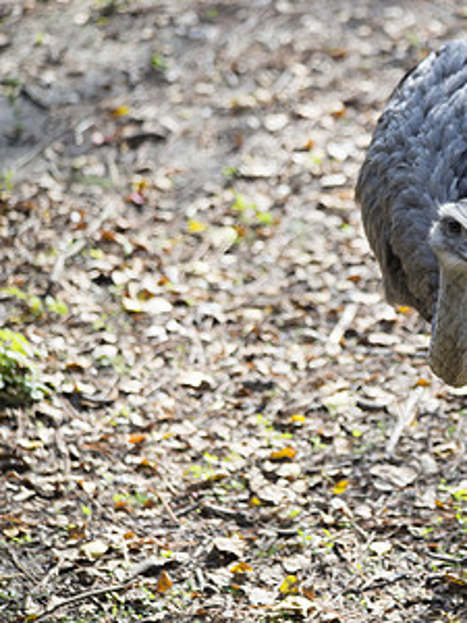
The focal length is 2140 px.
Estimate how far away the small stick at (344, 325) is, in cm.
1421.1
